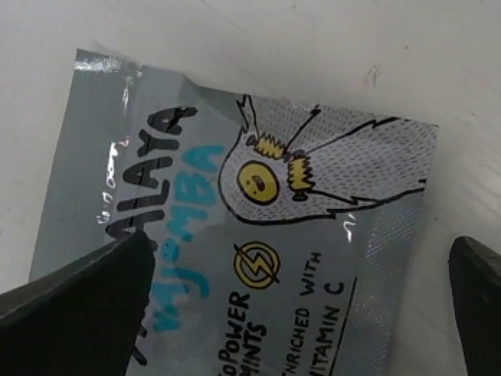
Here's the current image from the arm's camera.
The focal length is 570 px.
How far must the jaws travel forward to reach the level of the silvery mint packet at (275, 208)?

1.2 centimeters

